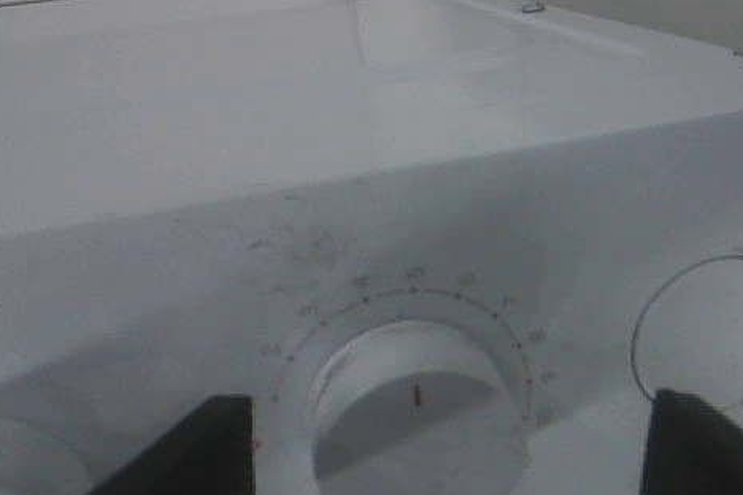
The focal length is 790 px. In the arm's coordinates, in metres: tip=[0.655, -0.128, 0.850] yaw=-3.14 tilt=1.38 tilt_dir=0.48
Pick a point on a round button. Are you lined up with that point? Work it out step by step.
Round button: at (713, 332)
Where the gripper would land, going straight down: right of the image
Offset right in the image ≈ -0.022 m
Offset up in the image ≈ -0.016 m
Image right, in the arm's axes = (cos(yaw), sin(yaw)) = (cos(-3.14), sin(-3.14)) = (-1.000, -0.002)
Image up, in the arm's axes = (-sin(yaw), cos(yaw)) = (0.002, -1.000)
Move = offset right × image right + offset up × image up = -0.022 × (-1.000, -0.002) + (-0.016) × (0.002, -1.000) = (0.022, 0.016) m
New position = tip + move = (0.655, -0.128) + (0.022, 0.016) = (0.677, -0.112) m
Length of the move = √(0.022² + 0.016²) = 0.027 m
Lined up (within 0.02 m)? 0.027 ≥ 0.02, so no
